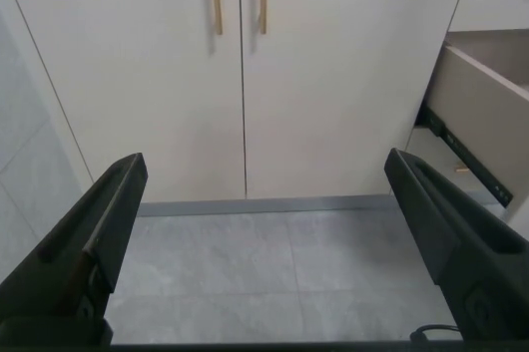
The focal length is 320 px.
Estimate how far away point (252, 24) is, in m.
0.572
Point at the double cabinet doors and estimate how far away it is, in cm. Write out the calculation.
Pixel: (240, 83)
Endpoints: (59, 97), (421, 97)
Size in the image = 421 - 59 = 362 px
True size ≈ 74.9 cm
Depth = focal length * true size / size in the image = 320 * 74.9 / 362 = 66.2 cm
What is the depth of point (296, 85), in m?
0.650
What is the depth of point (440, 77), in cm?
62.7
